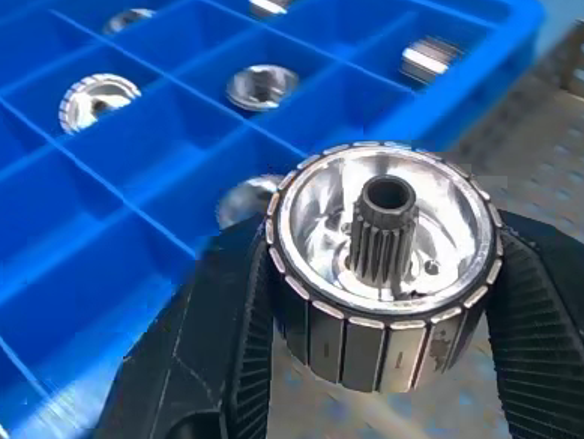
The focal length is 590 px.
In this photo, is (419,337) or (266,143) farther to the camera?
(266,143)

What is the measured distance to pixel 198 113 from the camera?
282 millimetres

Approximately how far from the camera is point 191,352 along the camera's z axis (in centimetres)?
6.6

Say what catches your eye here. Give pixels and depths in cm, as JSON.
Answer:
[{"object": "blue tray", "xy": [137, 179], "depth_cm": 28.9}]

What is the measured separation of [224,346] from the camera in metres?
0.066

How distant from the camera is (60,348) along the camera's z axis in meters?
0.228

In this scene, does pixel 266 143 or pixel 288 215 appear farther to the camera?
pixel 266 143

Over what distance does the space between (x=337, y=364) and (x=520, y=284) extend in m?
0.028

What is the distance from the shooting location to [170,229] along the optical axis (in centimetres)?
24.3

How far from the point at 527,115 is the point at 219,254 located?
0.272 m

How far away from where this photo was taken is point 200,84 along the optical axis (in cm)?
29.9

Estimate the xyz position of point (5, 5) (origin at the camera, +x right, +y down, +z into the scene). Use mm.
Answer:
(-154, -115, 311)

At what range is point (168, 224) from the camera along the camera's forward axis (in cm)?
24.2

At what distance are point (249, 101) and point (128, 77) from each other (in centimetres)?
6.8

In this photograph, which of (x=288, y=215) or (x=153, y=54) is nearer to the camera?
(x=288, y=215)

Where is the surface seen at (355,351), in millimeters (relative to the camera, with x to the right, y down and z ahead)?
(9, 18, 83)

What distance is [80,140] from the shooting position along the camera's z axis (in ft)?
0.854
